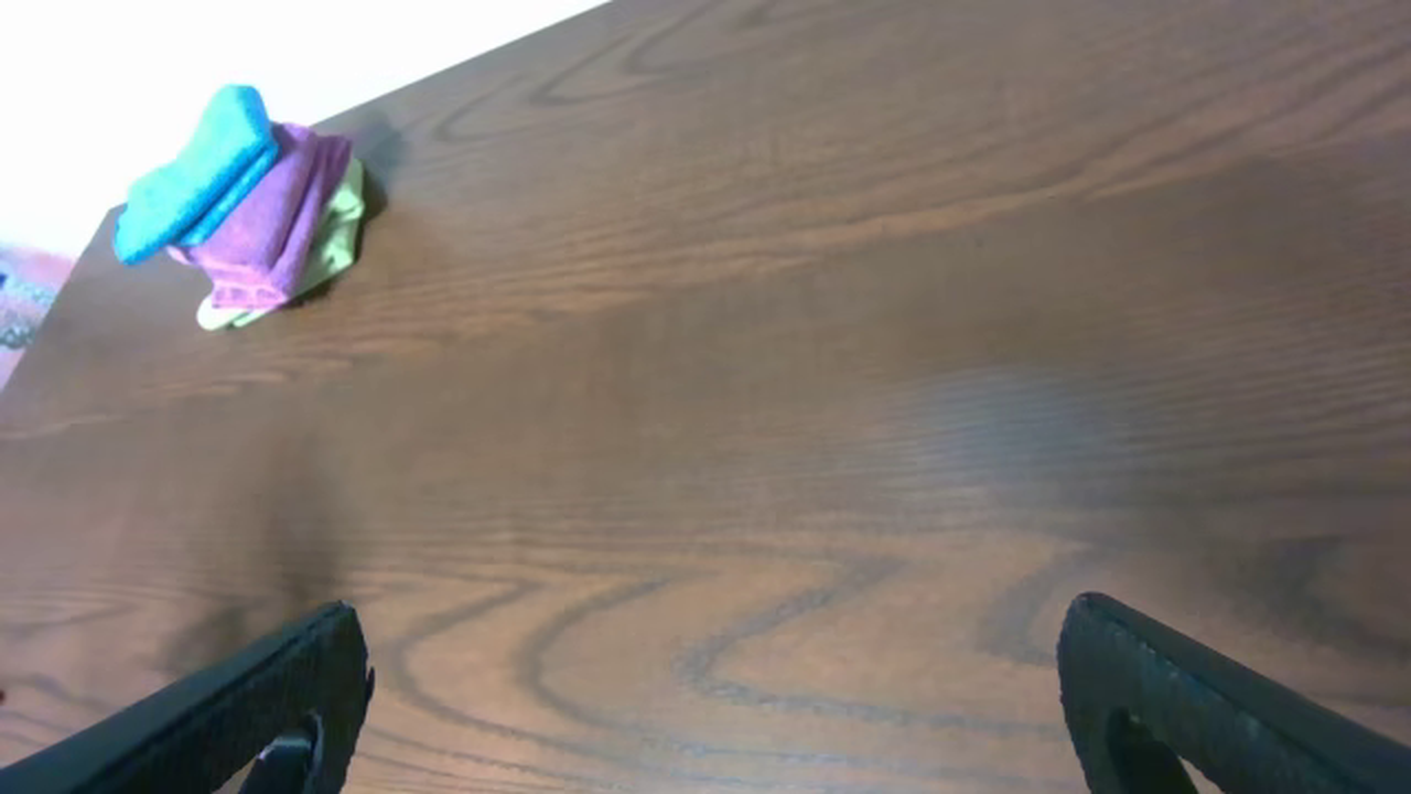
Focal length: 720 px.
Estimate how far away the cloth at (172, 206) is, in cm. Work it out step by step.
Real size ≈ 16.7 cm
Opposite edges: (122, 261), (263, 109)
Size in pixels = √((263 − 122)² + (261 − 109)²) = 207 px
Depth = focal length × real size / size in pixels = 720 × 16.7 / 207 = 58.1 cm
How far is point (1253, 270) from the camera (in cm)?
31.1
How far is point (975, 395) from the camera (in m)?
0.338
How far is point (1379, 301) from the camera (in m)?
0.286
